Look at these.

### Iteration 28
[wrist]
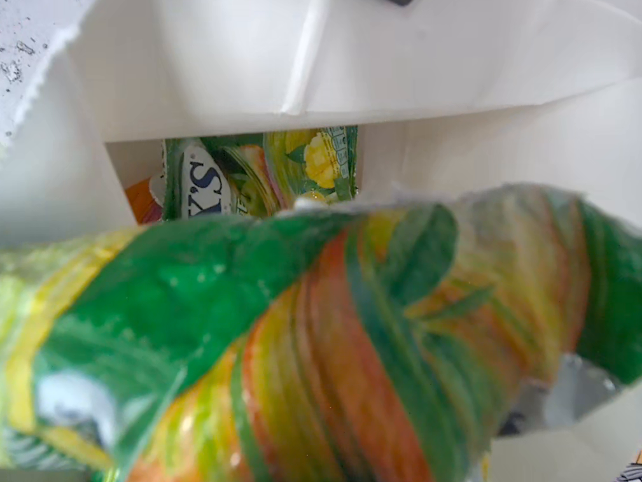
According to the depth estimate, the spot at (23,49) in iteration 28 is 263 millimetres from the camera.
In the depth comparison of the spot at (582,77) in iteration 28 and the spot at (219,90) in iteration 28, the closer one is the spot at (219,90) in iteration 28.

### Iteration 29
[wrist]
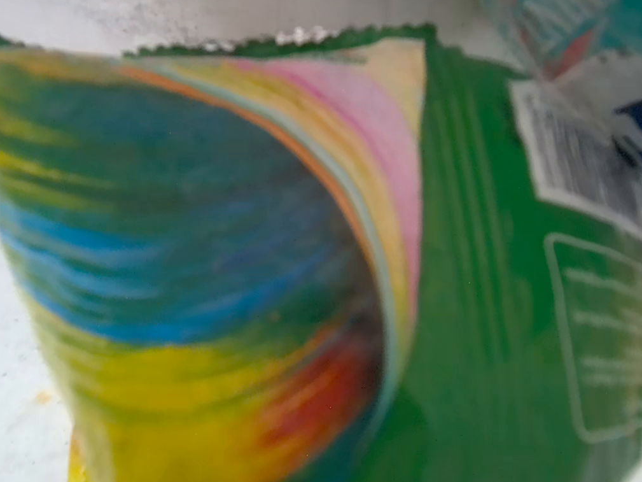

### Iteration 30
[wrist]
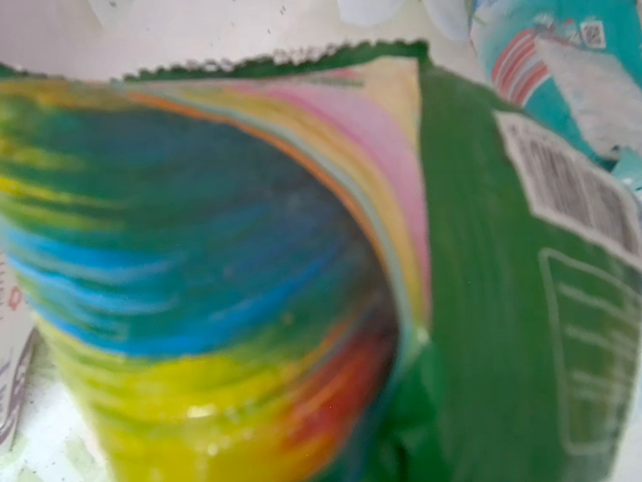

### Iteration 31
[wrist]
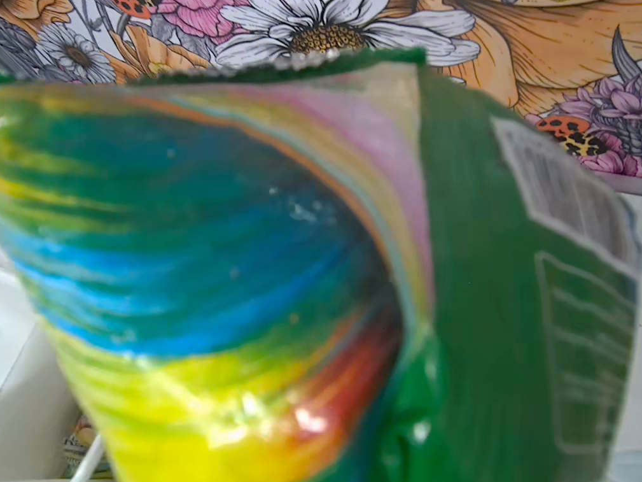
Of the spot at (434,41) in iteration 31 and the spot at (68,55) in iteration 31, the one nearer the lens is the spot at (434,41) in iteration 31.
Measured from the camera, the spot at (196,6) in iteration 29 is 103 millimetres away.
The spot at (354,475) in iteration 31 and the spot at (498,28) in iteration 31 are 444 millimetres apart.
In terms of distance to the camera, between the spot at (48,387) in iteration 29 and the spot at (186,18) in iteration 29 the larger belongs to the spot at (48,387) in iteration 29.
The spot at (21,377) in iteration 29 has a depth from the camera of 120 millimetres.
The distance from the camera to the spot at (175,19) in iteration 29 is 102 millimetres.
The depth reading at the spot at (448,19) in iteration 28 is 117 millimetres.
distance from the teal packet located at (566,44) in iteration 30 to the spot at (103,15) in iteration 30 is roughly 258 millimetres
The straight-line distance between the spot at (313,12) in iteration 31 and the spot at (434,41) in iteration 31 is 134 millimetres.
